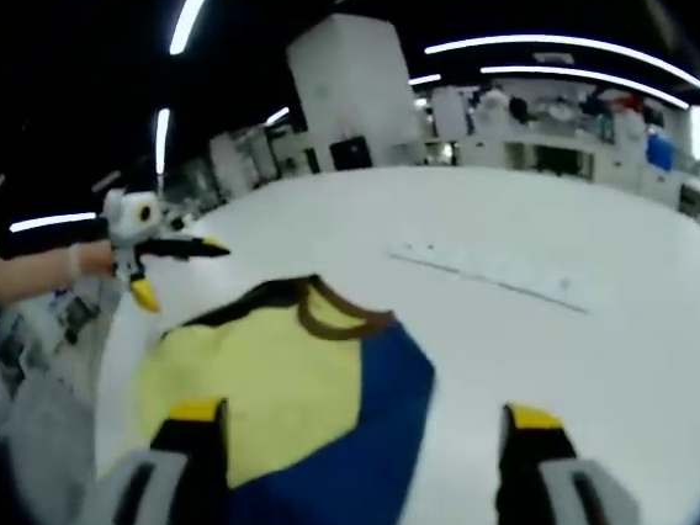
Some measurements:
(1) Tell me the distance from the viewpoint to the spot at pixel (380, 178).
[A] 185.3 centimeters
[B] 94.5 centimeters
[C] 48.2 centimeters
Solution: [B]
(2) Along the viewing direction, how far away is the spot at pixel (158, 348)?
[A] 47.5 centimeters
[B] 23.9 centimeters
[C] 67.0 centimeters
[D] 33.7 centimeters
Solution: [B]
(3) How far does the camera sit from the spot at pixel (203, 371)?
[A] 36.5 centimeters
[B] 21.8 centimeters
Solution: [B]
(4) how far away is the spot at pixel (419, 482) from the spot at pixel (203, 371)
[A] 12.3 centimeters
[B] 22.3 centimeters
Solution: [B]
